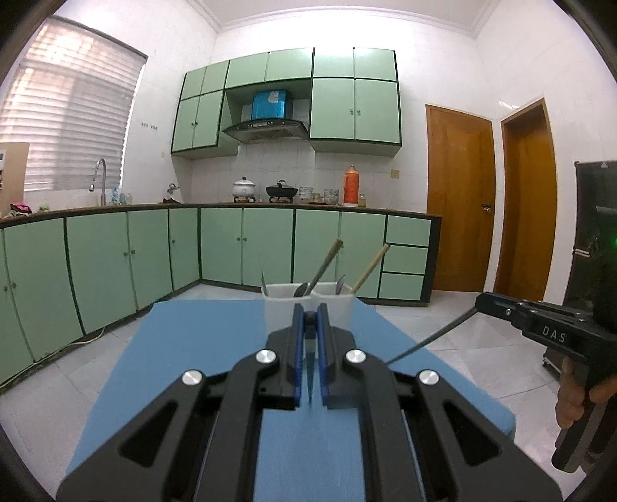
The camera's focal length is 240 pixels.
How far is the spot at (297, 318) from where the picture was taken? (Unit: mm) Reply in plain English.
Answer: The camera sees the spot at (297, 318) at a depth of 104 mm.
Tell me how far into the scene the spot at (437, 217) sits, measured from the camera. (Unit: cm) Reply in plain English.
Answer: The spot at (437, 217) lies at roughly 170.5 cm from the camera.
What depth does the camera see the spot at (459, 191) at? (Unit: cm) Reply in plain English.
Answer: The spot at (459, 191) lies at roughly 213.5 cm from the camera.
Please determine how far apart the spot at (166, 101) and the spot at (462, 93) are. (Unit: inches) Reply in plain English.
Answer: The estimated distance from the spot at (462, 93) to the spot at (166, 101) is 133.3 in.
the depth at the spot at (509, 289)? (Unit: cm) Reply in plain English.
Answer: The spot at (509, 289) is at a depth of 204.8 cm.
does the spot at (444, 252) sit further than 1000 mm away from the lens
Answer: yes
